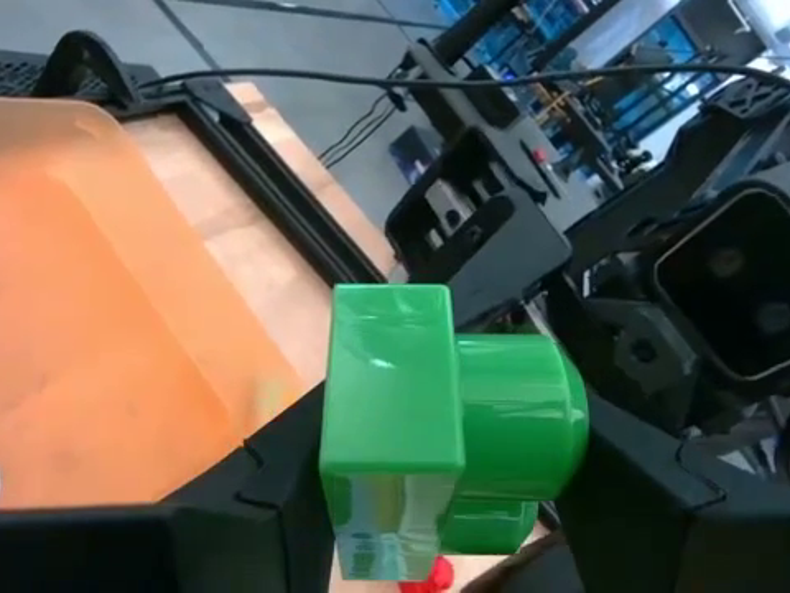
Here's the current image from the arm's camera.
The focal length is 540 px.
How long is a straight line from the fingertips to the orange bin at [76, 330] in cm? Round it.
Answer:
It measures 31cm.
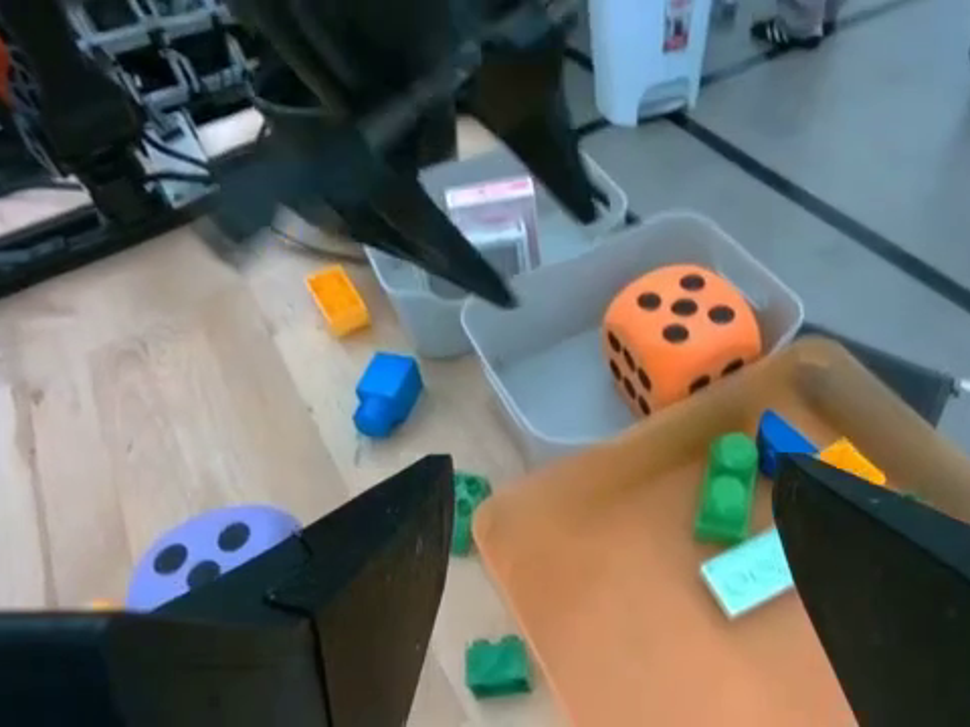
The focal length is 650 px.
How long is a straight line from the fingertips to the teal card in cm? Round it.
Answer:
It measures 30cm.
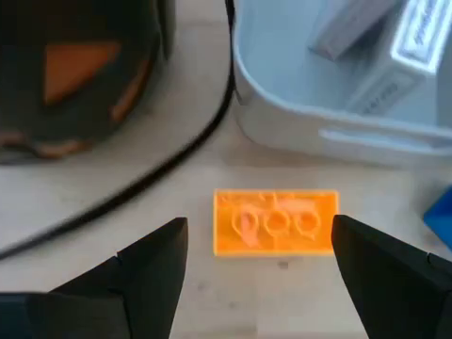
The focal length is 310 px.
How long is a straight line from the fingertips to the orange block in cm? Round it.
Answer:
It measures 5cm.
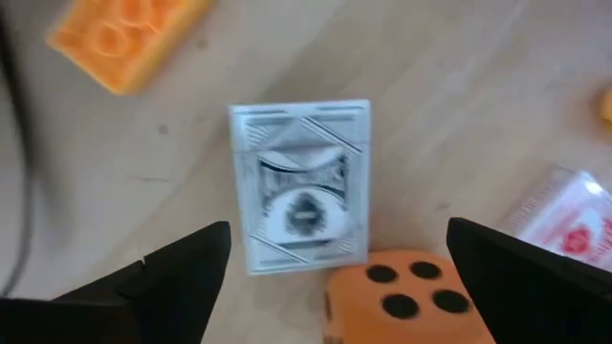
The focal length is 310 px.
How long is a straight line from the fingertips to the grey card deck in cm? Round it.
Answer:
It measures 5cm.
